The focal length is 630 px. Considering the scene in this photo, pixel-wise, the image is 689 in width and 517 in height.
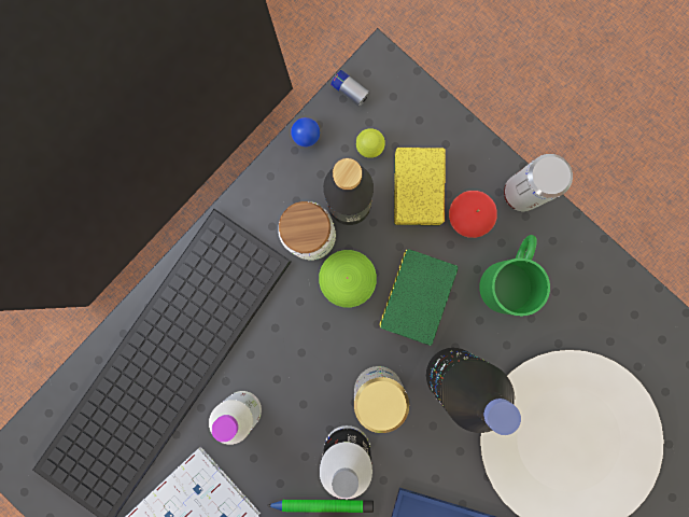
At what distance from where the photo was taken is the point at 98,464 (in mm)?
860

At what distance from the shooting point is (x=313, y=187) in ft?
2.925

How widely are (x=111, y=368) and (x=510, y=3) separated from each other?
1.536m

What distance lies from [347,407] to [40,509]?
446 mm

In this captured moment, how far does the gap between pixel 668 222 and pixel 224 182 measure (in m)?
1.263

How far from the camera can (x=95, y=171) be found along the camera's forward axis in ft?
4.059

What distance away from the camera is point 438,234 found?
885 mm

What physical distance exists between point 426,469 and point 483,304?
23.9cm

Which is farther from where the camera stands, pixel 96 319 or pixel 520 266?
pixel 96 319

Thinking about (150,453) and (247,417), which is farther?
(150,453)

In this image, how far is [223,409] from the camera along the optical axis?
0.780m

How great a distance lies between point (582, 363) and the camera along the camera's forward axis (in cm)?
85.8

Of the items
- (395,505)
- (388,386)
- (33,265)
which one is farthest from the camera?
(33,265)

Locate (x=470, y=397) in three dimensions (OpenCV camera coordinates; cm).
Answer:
(12.8, 14.2, 64.4)

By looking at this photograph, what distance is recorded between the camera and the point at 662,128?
180.5 centimetres

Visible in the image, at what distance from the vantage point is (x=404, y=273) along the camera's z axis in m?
0.849

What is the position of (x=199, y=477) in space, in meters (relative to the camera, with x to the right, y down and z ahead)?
(-0.196, 0.297, 0.860)
